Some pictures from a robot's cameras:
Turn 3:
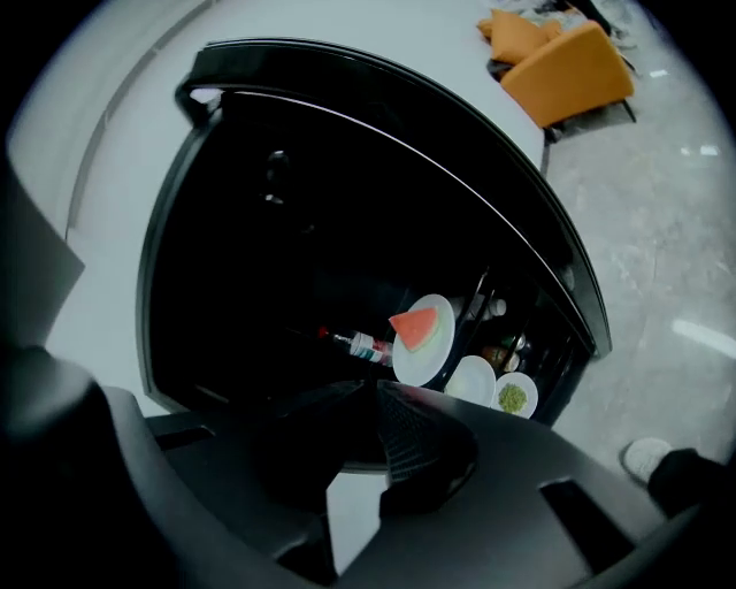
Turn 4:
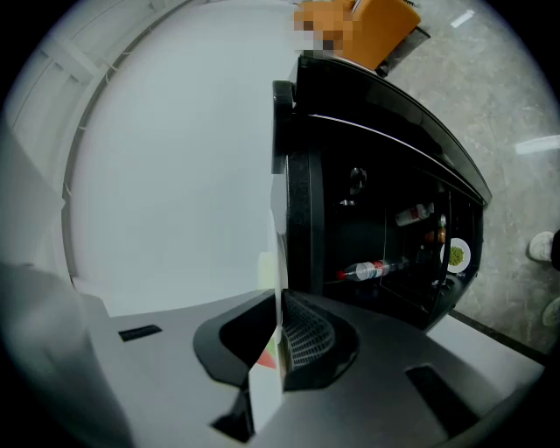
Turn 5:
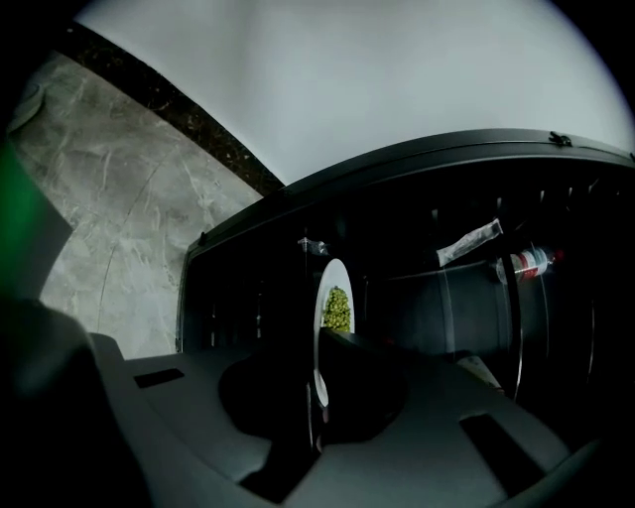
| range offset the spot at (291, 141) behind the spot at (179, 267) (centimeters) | 9.8 |
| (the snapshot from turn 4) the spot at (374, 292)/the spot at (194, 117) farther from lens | spot at (194, 117) |
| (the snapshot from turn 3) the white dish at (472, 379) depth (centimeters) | 34.6 |
